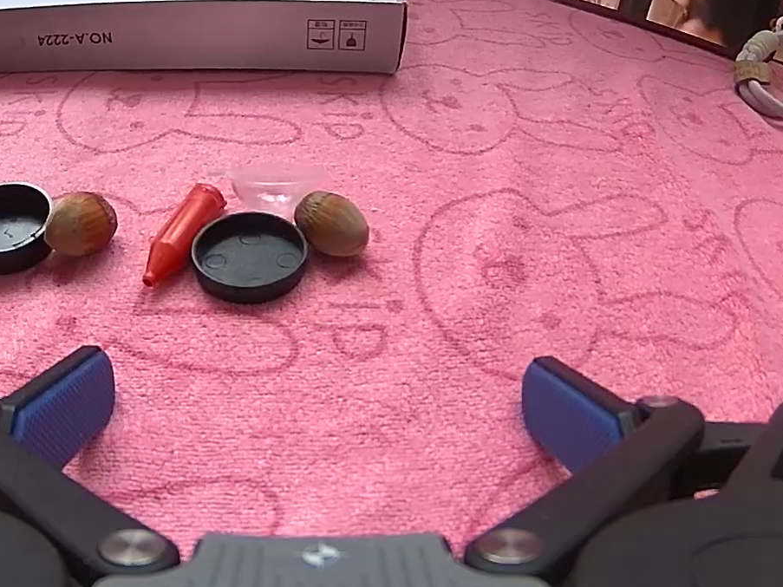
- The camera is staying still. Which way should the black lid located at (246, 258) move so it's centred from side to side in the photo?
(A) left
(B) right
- B
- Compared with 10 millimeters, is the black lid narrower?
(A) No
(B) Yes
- A
